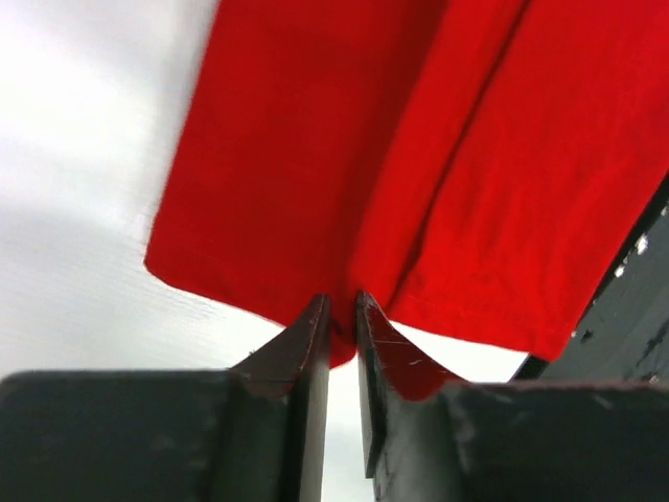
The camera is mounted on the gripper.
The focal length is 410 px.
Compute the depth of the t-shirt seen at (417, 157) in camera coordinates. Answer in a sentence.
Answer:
In this image, the depth of the t-shirt seen at (417, 157) is roughly 17.7cm.
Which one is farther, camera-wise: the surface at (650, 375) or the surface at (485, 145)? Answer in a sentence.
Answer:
Between the surface at (650, 375) and the surface at (485, 145), the one lying at greater depth is the surface at (650, 375).
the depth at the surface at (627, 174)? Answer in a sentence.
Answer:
The distance from the camera to the surface at (627, 174) is 20.6cm.
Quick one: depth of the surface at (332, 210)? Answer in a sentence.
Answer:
The surface at (332, 210) sits 17.8cm from the camera.
